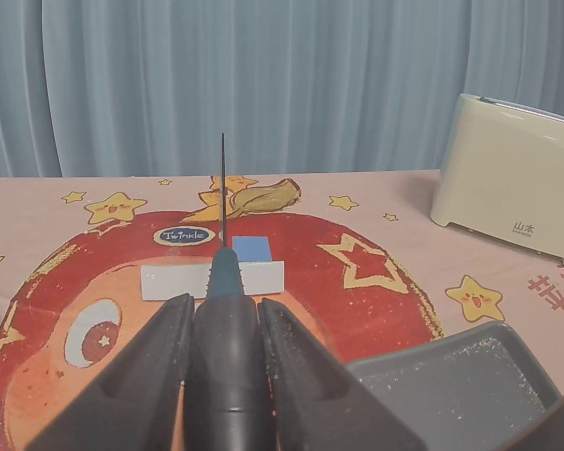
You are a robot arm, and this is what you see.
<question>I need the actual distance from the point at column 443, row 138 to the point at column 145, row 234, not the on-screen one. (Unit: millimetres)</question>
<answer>1173 mm</answer>
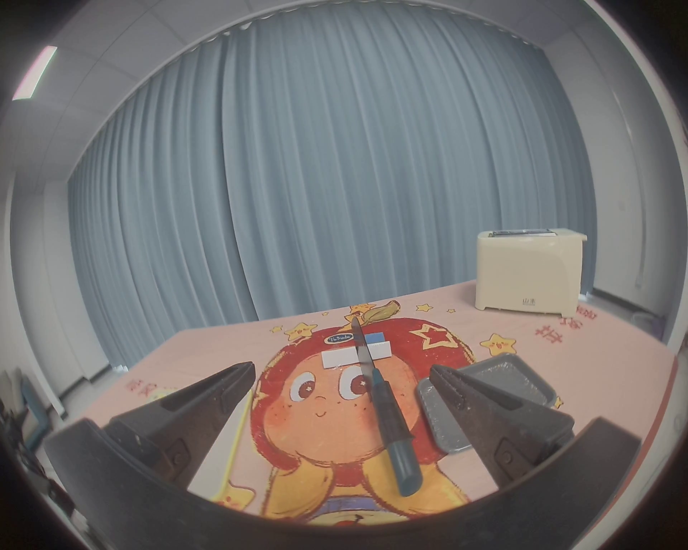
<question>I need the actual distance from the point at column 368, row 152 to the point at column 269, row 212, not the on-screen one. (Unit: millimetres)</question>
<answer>597 mm</answer>
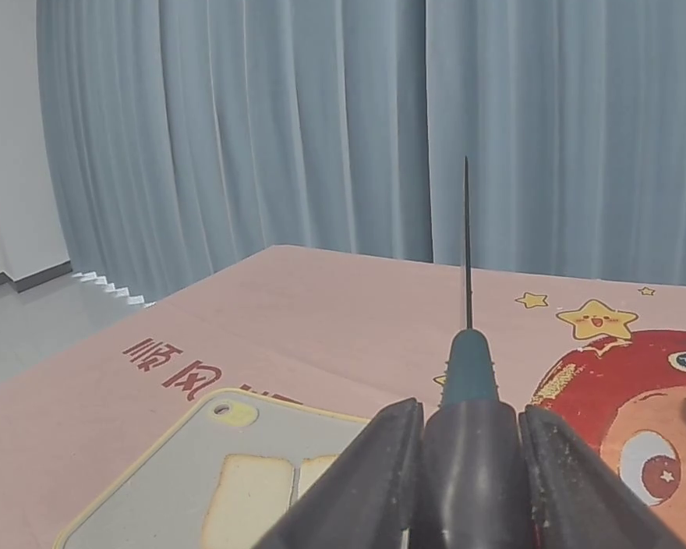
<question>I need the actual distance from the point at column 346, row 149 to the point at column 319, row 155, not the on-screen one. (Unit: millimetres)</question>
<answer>145 mm</answer>
